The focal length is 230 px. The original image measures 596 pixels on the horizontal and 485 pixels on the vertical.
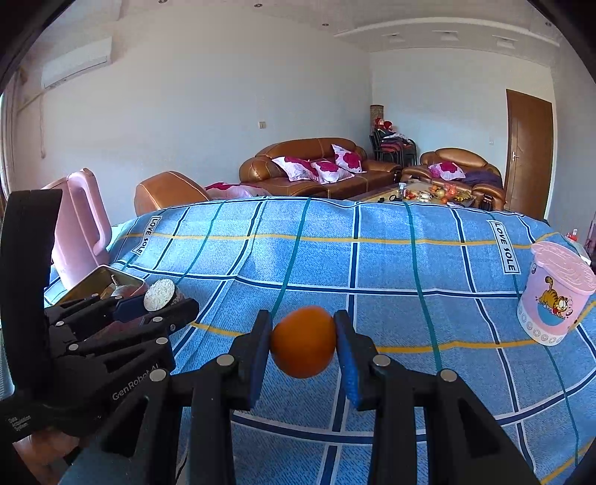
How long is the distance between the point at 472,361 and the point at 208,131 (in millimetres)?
2617

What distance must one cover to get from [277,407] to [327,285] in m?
0.15

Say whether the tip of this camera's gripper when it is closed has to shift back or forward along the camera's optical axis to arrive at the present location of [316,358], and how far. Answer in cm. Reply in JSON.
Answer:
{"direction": "back", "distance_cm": 2.9}

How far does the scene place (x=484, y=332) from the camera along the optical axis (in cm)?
16.5

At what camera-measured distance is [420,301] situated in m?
0.22

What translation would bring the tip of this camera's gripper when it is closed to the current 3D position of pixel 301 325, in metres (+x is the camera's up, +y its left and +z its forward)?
(0.004, 0.001, -0.023)

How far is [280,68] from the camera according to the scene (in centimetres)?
221.8

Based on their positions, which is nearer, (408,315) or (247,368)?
(247,368)

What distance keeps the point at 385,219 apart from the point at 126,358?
1.059ft

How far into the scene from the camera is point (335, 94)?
2936mm

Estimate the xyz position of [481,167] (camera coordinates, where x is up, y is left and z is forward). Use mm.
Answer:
(1305, -2641, 2381)

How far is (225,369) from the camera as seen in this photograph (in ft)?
0.23

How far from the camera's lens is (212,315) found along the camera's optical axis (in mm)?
231

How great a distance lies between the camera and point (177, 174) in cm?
115.9

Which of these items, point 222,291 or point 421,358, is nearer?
point 421,358

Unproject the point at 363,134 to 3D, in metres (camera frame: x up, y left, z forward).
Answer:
(2.197, -1.129, 3.598)

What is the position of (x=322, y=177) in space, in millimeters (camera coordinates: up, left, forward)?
(829, -224, 2296)

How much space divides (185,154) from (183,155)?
0.02m

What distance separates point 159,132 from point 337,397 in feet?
8.09

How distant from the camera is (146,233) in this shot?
0.39 meters

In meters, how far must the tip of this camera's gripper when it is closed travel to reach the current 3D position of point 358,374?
0.06

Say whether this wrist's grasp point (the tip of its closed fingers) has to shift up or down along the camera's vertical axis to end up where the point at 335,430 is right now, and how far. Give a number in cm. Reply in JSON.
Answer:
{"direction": "down", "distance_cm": 8.1}

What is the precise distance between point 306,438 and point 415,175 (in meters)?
3.35

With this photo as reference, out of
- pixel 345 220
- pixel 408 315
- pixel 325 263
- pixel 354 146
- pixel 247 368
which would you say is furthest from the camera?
pixel 354 146

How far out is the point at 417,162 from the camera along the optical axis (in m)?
3.36

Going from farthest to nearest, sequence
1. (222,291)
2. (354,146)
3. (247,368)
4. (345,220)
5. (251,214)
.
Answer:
(354,146) → (251,214) → (345,220) → (222,291) → (247,368)
